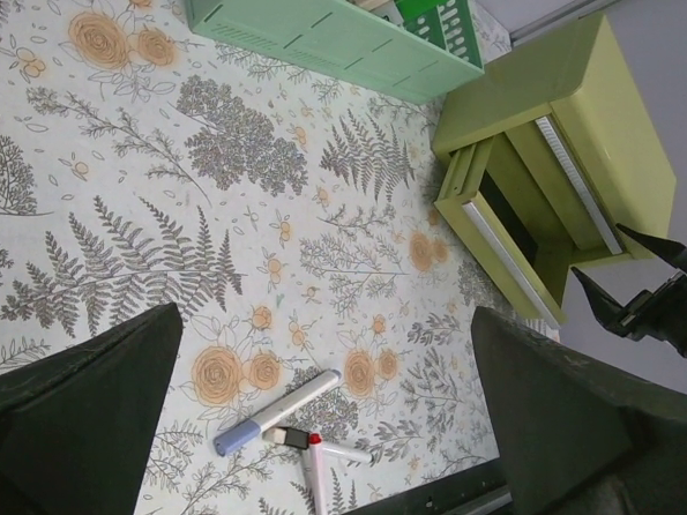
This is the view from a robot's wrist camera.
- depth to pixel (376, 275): 48.9 cm.
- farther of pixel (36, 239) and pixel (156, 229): Pixel (156, 229).
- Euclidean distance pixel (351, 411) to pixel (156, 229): 22.3 cm.
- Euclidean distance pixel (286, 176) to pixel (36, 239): 20.7 cm.
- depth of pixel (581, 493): 8.6 cm.
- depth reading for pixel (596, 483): 8.2 cm.
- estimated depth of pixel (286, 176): 42.7 cm.
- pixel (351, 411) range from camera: 42.6 cm.
